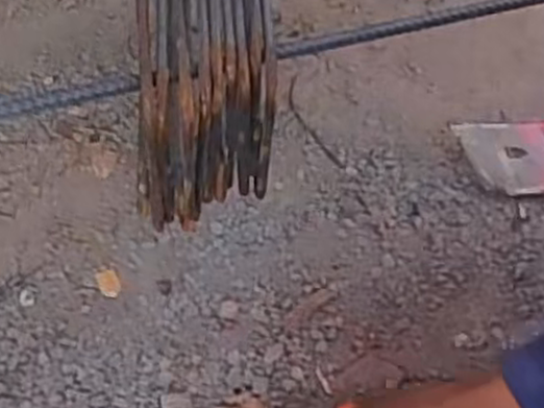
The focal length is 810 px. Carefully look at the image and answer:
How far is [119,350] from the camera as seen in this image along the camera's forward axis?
0.577 meters

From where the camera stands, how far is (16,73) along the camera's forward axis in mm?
738

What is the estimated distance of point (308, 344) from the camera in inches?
23.22

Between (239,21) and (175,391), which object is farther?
(175,391)

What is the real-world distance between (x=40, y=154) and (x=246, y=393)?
0.268 meters

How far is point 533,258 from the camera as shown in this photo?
0.640 m

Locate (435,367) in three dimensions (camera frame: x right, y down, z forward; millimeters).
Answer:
(111, 112, 585)

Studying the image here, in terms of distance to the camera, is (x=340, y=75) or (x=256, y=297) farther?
(x=340, y=75)

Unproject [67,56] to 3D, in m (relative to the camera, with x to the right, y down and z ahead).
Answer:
(-0.196, -0.141, 0.757)

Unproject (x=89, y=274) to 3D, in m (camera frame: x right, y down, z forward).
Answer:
(-0.139, 0.054, 0.611)

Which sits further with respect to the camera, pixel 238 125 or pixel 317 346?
pixel 317 346

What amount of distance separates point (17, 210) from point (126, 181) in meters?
0.091

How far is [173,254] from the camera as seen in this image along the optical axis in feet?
2.055

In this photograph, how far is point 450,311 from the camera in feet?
2.002

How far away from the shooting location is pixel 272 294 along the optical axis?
0.610m

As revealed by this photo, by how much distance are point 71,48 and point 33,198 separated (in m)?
0.189

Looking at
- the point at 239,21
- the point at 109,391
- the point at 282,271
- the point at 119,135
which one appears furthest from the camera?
the point at 119,135

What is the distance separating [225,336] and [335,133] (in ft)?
0.712

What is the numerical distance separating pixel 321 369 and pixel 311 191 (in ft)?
0.503

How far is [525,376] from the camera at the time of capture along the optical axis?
363mm

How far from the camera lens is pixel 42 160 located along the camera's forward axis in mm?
668

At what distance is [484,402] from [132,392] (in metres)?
0.265

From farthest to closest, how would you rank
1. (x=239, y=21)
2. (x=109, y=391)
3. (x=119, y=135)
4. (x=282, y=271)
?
1. (x=119, y=135)
2. (x=282, y=271)
3. (x=109, y=391)
4. (x=239, y=21)
